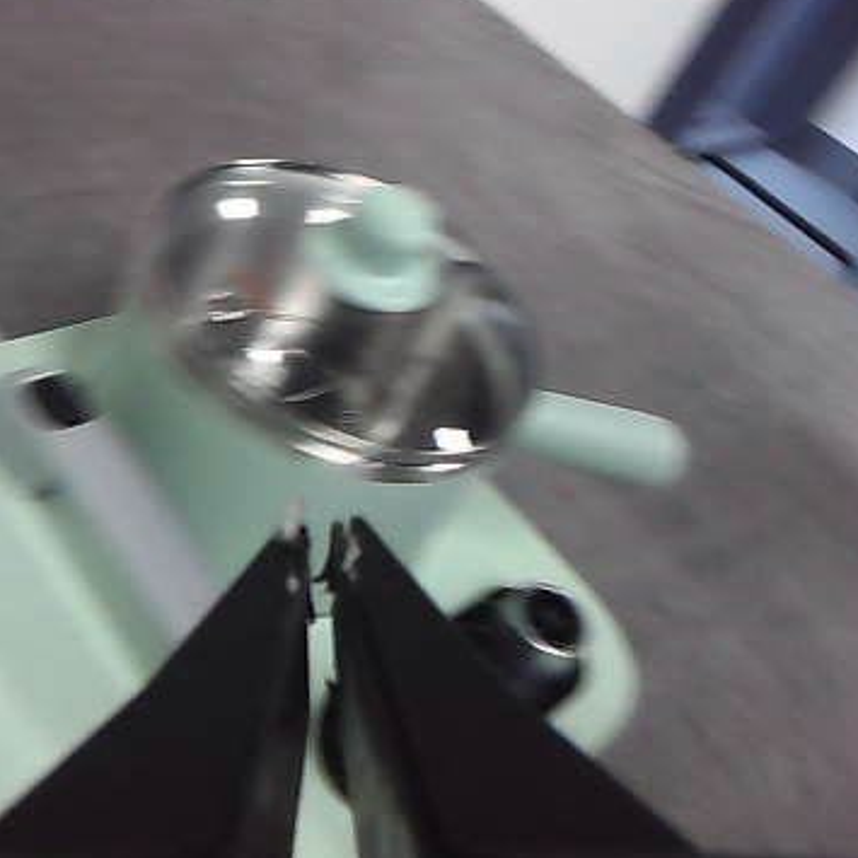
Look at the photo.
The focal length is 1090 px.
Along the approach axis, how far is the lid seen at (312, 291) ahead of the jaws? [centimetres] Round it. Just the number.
29

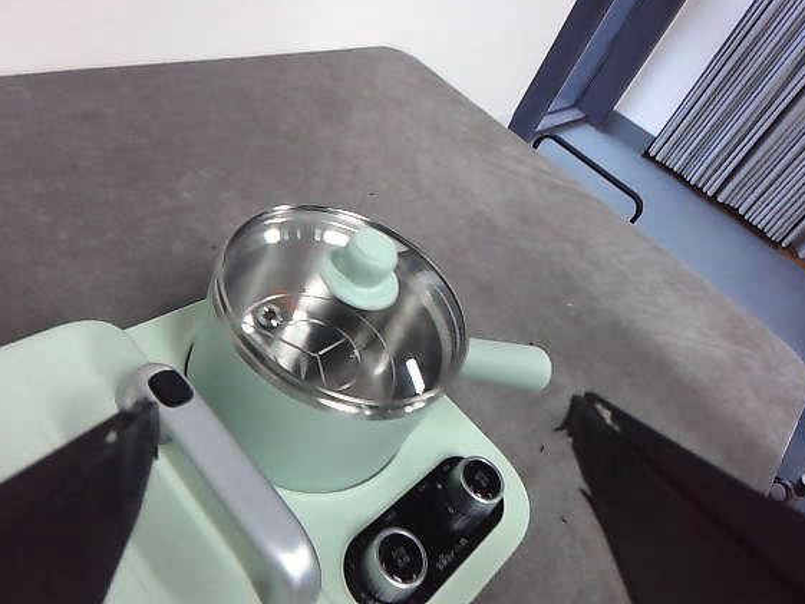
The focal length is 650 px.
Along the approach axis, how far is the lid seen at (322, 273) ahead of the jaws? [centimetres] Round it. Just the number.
23

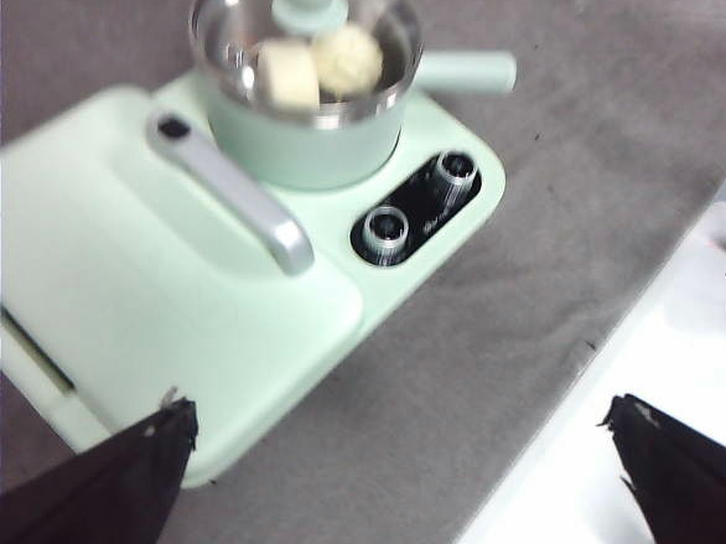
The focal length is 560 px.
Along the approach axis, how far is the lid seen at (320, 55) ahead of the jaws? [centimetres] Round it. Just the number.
33

